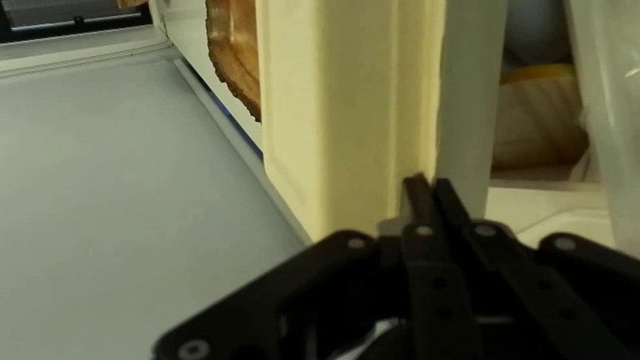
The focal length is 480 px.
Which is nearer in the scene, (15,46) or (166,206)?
(166,206)

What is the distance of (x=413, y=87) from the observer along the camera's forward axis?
15.4 centimetres

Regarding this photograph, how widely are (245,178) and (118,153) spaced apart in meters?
0.370

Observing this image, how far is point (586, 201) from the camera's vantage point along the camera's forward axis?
0.188 meters

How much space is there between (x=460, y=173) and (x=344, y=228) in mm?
45

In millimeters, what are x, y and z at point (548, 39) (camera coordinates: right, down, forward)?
(87, -54, 179)

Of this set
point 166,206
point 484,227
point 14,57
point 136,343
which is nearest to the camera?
point 484,227

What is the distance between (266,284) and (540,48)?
0.144m

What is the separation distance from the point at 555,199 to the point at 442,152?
74 mm

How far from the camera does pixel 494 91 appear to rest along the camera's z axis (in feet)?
0.529

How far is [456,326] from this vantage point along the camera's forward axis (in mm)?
85

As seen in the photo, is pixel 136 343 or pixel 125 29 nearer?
pixel 136 343

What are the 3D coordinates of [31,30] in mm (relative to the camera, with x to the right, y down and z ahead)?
(-1124, -585, 1912)

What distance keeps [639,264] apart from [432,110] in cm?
7.1

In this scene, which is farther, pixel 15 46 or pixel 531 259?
pixel 15 46

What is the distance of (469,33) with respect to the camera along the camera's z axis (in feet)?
0.490

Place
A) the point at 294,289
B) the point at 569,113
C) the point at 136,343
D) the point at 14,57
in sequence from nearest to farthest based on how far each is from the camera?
the point at 294,289, the point at 569,113, the point at 136,343, the point at 14,57

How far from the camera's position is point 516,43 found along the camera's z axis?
18.8 centimetres

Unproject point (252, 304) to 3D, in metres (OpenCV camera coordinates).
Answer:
(-0.013, 0.025, 0.099)

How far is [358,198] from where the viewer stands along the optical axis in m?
0.169

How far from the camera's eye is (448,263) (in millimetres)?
106

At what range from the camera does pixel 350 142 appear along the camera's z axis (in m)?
0.163

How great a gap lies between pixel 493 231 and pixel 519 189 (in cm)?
9.6
